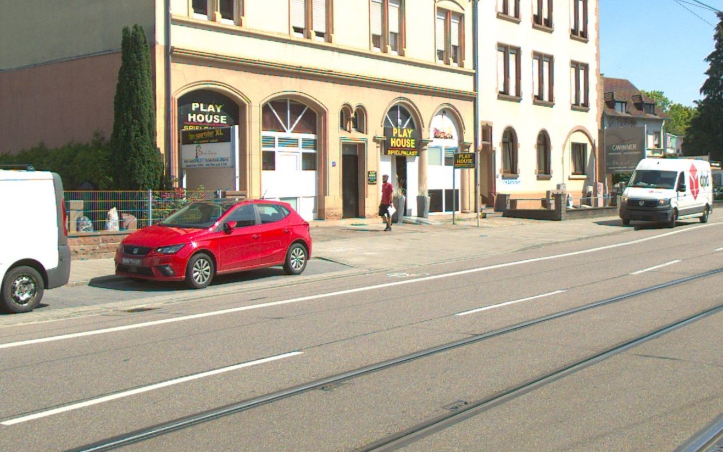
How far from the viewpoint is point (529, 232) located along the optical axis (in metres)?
29.8

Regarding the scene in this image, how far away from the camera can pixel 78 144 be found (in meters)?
26.3

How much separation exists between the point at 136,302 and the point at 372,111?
17896mm

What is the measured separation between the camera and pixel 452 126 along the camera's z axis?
35.4 m

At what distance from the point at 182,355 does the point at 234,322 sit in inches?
99.7

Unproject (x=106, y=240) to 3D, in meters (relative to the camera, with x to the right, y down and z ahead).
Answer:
(-5.41, 0.29, 19.14)

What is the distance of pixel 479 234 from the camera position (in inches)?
1122

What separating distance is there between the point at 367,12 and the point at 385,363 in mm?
24058

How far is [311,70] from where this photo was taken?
28.5 meters

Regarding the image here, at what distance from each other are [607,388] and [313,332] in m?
4.14

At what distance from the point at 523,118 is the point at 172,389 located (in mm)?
33947

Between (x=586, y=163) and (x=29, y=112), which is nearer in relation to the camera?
(x=29, y=112)

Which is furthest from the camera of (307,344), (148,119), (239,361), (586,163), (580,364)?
(586,163)

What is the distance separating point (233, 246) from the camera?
16.2 metres

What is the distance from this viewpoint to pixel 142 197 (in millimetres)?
23096

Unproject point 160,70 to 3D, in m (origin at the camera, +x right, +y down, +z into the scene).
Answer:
(-5.44, -4.01, 24.05)

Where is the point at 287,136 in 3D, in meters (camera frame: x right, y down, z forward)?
(-2.36, -2.72, 28.25)

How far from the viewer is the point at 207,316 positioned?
1255 centimetres

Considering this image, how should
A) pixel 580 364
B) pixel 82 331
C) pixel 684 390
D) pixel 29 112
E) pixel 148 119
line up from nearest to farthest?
1. pixel 684 390
2. pixel 580 364
3. pixel 82 331
4. pixel 148 119
5. pixel 29 112

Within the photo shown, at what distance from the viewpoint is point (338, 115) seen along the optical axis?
97.5 feet

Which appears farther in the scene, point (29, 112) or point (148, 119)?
point (29, 112)

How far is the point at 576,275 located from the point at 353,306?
5335mm

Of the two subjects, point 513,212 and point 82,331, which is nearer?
point 82,331
